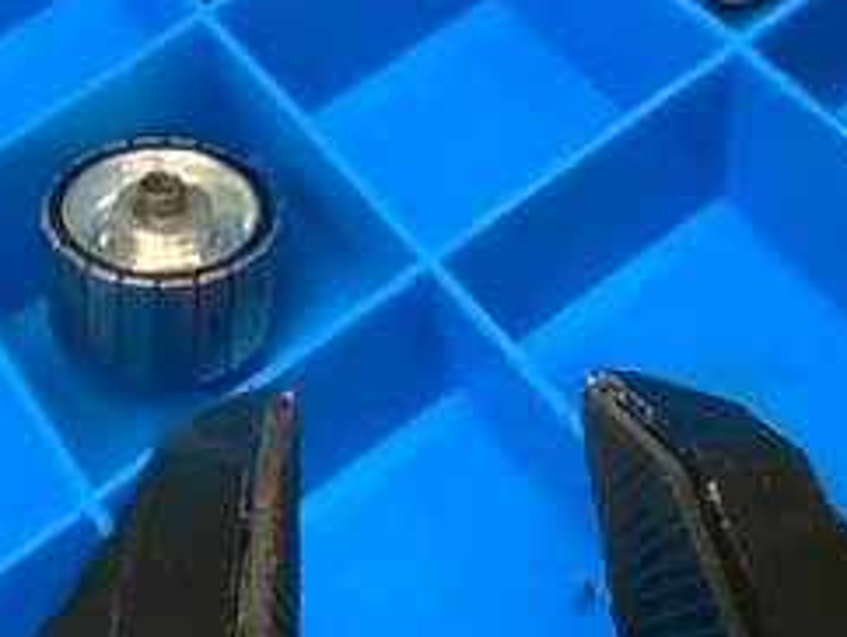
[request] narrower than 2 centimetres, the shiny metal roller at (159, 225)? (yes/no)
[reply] No
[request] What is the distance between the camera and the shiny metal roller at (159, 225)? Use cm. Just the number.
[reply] 19.7
